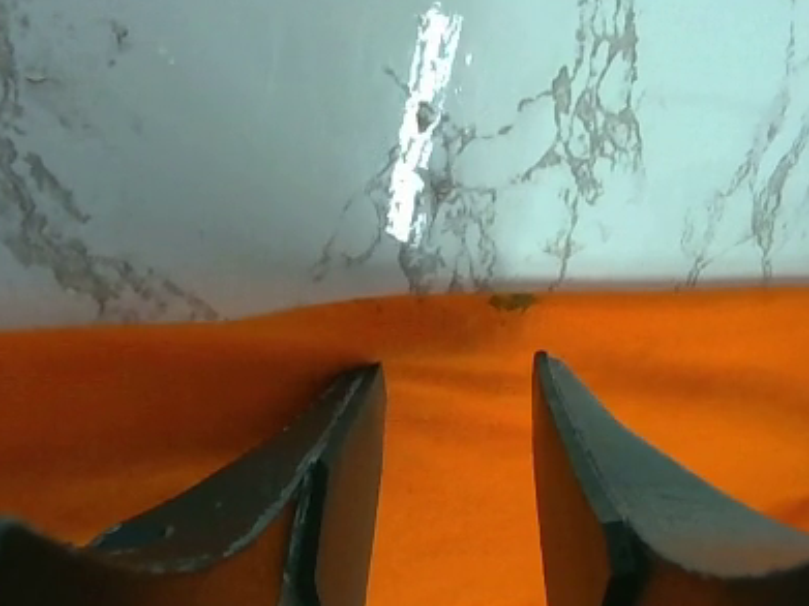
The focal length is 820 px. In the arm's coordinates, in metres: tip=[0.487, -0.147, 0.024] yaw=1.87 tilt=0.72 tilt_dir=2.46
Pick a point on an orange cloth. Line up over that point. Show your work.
Orange cloth: at (781, 396)
Spot straight below the gripper: (427, 355)
Gap right in the picture ≈ 0.132 m
Gap up in the picture ≈ -0.069 m
Picture right, in the arm's axes = (cos(yaw), sin(yaw)) = (cos(1.87), sin(1.87)) = (-0.295, 0.956)
Picture up, in the arm's axes = (-sin(yaw), cos(yaw)) = (-0.956, -0.295)
Move = gap right · picture right + gap up · picture up = 0.132 · (-0.295, 0.956) + (-0.069) · (-0.956, -0.295) = (0.027, 0.147) m
Target = tip + move = (0.487, -0.147) + (0.027, 0.147) = (0.514, 0.000) m
Distance to move = √(0.027² + 0.147²) = 0.149 m
Lined up to begin with (within 0.02 m)? 0.149 ≥ 0.02, so no
